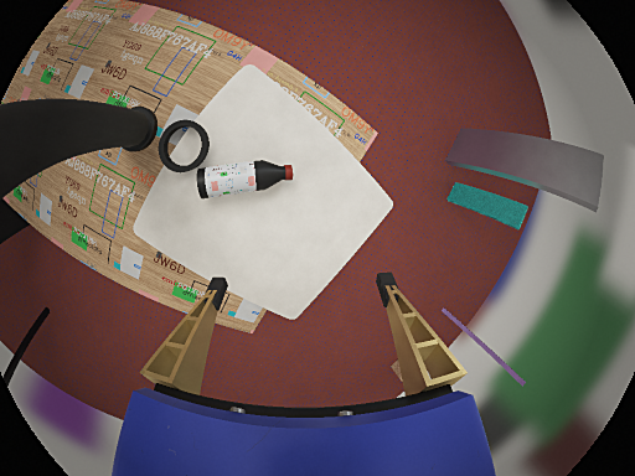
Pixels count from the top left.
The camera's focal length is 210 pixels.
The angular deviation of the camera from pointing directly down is 30°.
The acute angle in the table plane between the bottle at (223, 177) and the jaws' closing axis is 0°.
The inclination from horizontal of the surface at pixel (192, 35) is 0°.
